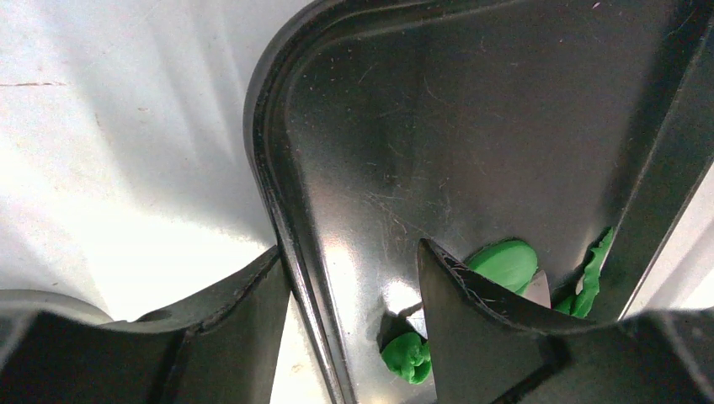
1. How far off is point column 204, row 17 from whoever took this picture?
approximately 98 millimeters
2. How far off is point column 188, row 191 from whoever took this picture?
approximately 123 millimeters
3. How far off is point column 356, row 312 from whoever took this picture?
approximately 195 millimeters
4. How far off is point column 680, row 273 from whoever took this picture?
approximately 370 millimeters
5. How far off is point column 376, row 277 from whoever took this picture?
approximately 185 millimeters
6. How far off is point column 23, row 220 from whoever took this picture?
approximately 108 millimeters
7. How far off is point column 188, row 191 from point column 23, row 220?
approximately 46 millimeters
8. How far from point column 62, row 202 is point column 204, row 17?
approximately 71 millimeters
